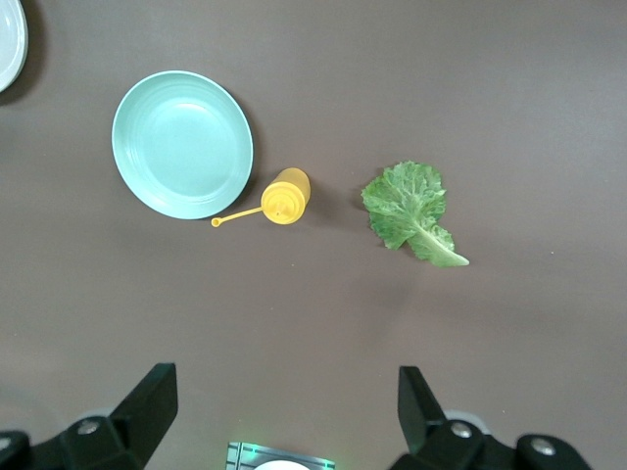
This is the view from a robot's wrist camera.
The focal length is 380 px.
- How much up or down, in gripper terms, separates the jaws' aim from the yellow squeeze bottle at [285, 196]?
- 2.9 in up.
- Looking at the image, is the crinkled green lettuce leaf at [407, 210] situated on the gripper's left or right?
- Right.
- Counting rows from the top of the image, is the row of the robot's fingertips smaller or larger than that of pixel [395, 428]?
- Smaller.
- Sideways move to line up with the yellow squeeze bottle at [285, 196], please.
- 0.7 in left.
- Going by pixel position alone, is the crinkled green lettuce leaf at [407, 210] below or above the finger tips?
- Above.
